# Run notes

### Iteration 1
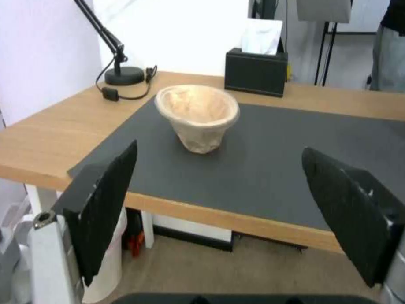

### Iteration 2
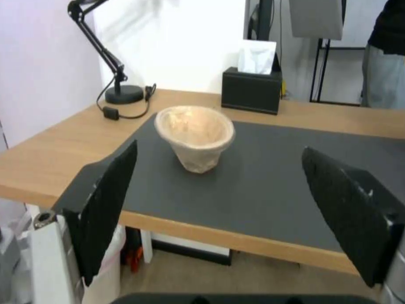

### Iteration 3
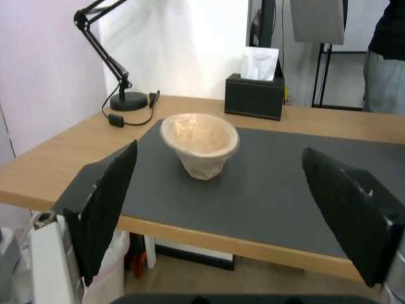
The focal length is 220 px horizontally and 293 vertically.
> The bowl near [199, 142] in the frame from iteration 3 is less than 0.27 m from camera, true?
No.
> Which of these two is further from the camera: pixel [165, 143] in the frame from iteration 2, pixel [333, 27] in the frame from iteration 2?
pixel [333, 27] in the frame from iteration 2
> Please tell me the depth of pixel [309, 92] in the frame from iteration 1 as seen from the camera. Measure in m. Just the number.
0.735
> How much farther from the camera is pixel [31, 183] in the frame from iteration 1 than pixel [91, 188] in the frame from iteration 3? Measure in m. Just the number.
0.308
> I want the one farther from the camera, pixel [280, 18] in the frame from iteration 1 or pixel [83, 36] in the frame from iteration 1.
pixel [280, 18] in the frame from iteration 1
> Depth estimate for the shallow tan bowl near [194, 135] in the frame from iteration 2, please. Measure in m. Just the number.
0.515
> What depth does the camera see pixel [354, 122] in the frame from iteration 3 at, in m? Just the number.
0.721
